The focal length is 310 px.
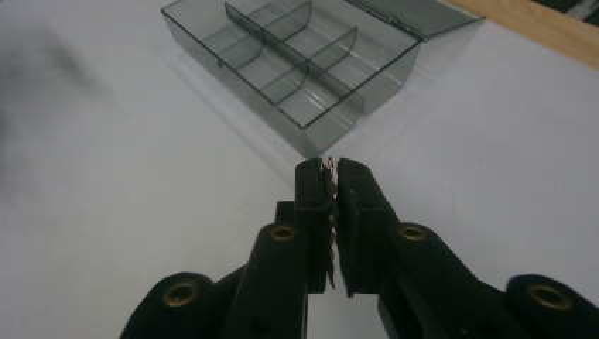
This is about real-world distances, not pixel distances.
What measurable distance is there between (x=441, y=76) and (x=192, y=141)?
0.720 ft

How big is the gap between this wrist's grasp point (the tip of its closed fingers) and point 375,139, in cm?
13.8

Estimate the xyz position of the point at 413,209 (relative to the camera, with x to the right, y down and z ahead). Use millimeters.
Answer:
(77, 27, 207)

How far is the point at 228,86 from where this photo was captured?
0.258m

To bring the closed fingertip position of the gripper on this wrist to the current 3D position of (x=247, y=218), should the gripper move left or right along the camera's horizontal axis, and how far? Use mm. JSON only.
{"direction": "left", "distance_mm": 43}

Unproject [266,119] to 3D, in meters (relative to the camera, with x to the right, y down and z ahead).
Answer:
(-0.025, -0.039, 0.238)

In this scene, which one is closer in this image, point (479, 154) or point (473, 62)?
point (479, 154)

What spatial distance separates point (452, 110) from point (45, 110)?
1.145 ft

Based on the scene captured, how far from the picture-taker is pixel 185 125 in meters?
0.253

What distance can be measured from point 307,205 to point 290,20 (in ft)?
0.847

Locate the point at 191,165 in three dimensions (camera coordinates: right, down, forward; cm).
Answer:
(-8.1, -0.2, 23.2)

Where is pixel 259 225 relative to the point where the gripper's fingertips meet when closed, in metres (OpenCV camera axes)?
(-0.035, 0.031, 0.093)

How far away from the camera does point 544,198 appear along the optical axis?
207mm

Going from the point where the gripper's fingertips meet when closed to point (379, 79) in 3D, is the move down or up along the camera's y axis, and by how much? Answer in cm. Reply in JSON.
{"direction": "up", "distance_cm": 7.0}

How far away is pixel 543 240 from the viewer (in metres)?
0.192

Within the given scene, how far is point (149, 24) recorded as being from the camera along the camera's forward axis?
32.6 centimetres

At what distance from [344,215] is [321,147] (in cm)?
14.3

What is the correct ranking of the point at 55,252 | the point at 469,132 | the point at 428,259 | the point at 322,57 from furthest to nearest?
the point at 322,57
the point at 469,132
the point at 55,252
the point at 428,259

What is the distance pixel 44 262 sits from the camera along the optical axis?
199 mm

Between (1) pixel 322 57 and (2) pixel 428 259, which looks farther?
(1) pixel 322 57

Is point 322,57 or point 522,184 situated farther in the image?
point 322,57

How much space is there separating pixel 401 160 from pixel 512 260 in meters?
0.092

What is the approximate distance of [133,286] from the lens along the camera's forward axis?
0.189 m

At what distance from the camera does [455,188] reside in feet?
0.700

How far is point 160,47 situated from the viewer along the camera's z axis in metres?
0.306

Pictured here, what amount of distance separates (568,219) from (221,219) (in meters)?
0.229

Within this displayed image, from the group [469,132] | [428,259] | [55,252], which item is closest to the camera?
[428,259]
